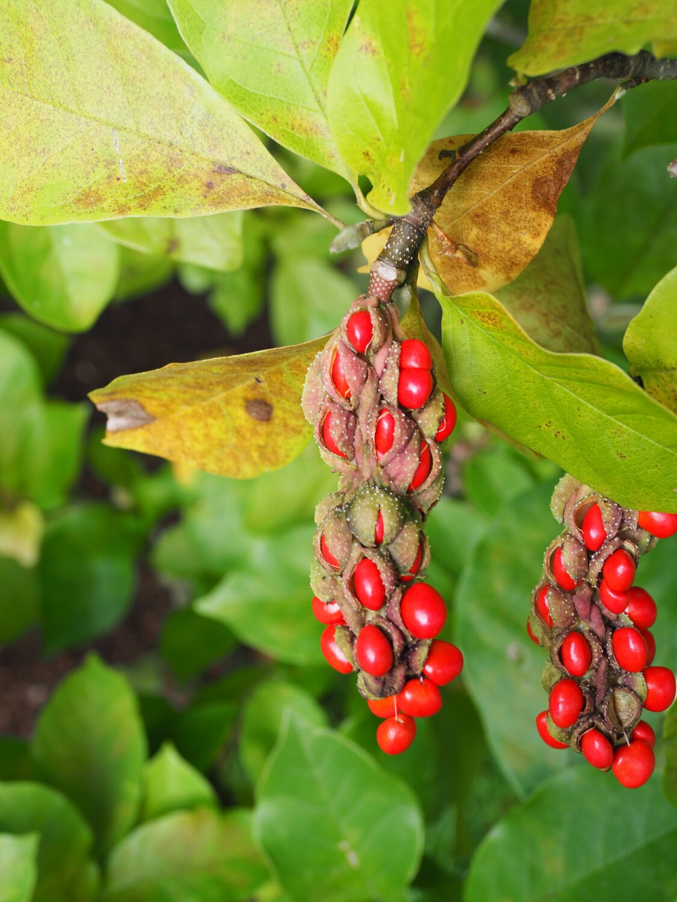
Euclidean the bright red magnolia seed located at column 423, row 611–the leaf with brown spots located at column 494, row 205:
8.4 cm.
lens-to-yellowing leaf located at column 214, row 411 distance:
24.2 cm.
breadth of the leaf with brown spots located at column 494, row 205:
3.0 cm.
